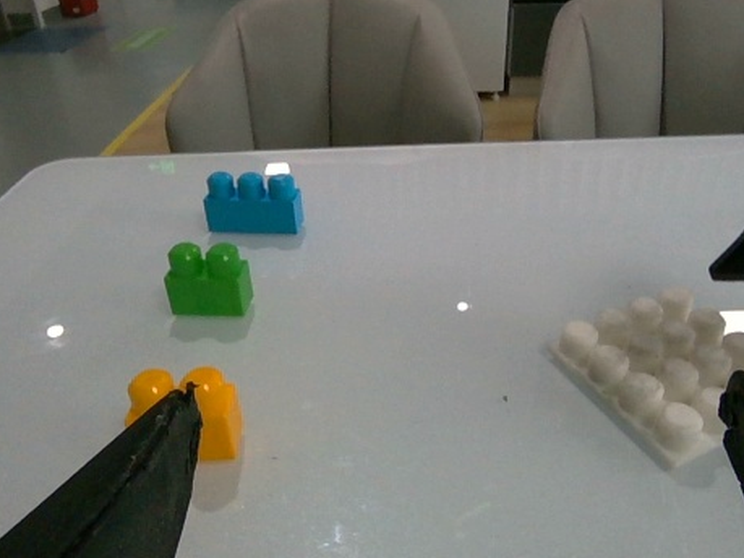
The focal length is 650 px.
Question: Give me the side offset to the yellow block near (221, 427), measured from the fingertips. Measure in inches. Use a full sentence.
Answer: The lateral offset of the yellow block near (221, 427) from the gripper fingertips is 4.3 in left.

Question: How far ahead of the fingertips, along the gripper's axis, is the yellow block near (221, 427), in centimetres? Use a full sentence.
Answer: The fingertips would draw even with the yellow block near (221, 427) after a forward move of 21.3 cm.

